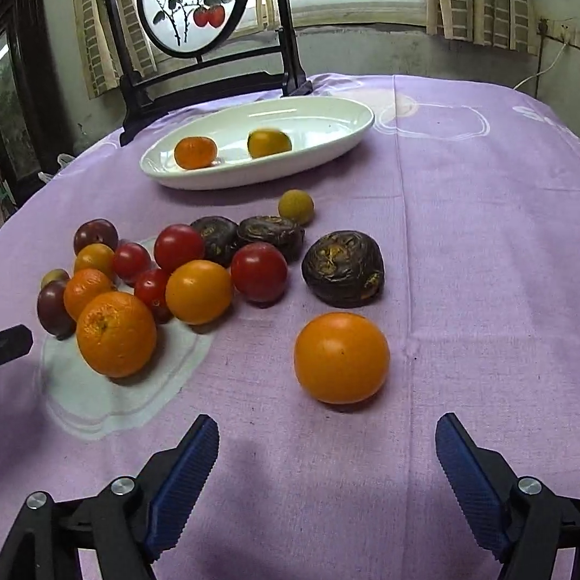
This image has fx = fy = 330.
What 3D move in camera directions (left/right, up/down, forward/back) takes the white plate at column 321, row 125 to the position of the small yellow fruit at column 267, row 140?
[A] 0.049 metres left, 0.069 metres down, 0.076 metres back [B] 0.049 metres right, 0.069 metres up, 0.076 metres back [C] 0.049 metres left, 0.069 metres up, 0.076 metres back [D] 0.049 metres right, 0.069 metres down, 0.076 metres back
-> [A] 0.049 metres left, 0.069 metres down, 0.076 metres back
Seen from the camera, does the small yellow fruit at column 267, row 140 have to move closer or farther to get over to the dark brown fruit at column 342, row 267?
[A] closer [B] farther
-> [A] closer
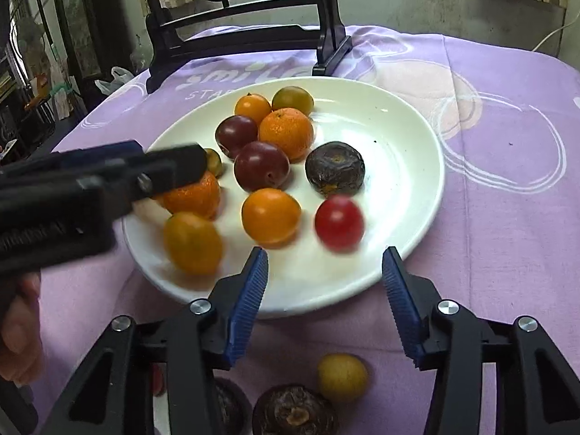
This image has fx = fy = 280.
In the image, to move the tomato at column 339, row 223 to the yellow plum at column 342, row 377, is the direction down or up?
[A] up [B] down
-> [B] down
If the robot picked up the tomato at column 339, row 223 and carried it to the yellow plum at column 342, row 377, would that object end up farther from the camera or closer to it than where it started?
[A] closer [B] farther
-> [A] closer
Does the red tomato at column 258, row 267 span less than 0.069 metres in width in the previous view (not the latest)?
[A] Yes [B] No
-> [A] Yes
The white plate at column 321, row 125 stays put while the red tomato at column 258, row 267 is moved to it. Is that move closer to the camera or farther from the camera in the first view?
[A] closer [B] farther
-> [B] farther
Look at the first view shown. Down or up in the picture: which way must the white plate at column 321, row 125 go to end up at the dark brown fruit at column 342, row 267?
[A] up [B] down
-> [B] down
